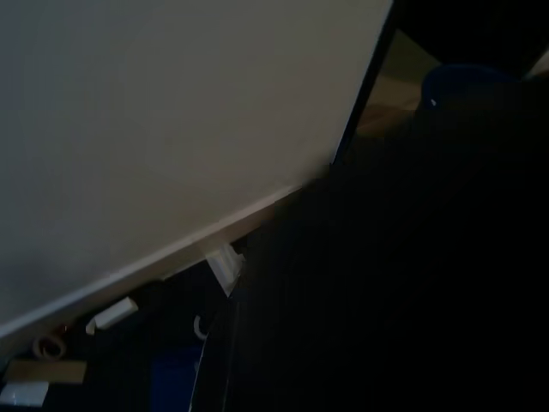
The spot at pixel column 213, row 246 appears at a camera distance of 0.696 m.
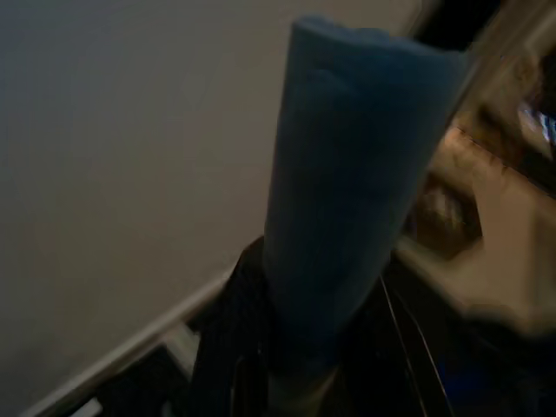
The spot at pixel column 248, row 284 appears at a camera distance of 0.071 m.
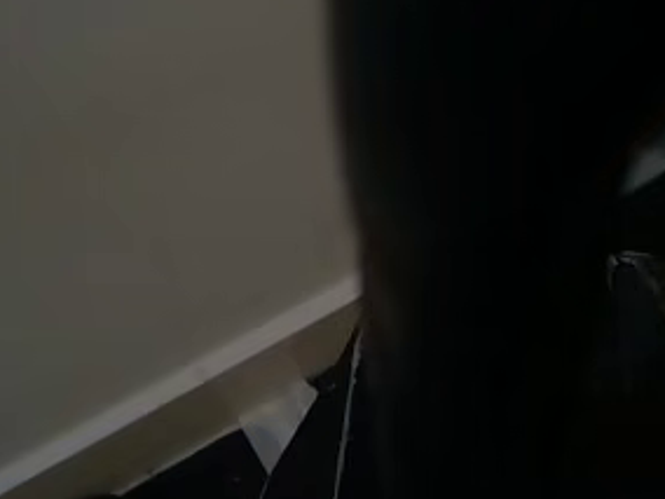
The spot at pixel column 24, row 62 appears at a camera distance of 0.425 m.
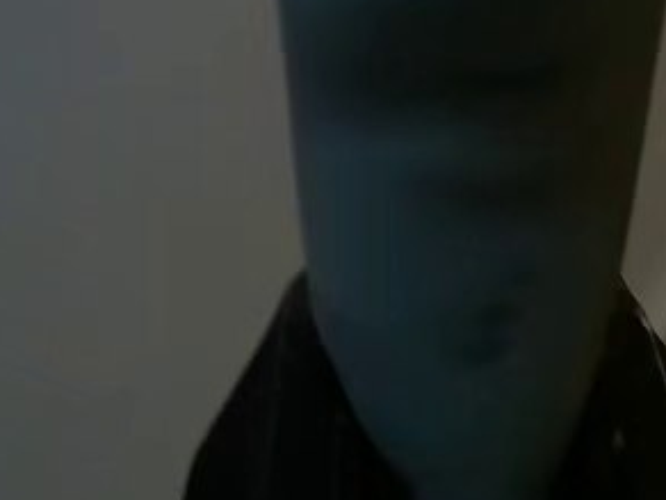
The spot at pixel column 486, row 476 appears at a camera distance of 0.071 m.
